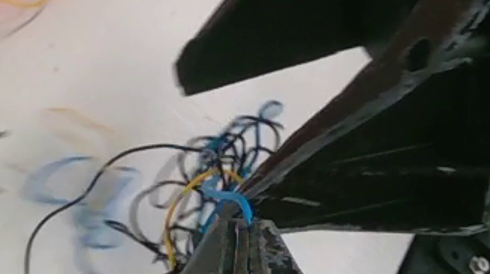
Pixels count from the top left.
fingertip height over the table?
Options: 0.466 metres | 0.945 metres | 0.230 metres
0.230 metres

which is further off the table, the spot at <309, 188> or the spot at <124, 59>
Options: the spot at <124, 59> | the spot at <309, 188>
the spot at <309, 188>

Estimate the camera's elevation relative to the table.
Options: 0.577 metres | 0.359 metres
0.359 metres

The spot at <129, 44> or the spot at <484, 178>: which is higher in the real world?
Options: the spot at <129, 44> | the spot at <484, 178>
the spot at <484, 178>

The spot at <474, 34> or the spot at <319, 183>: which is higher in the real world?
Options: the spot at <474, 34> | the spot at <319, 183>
the spot at <474, 34>

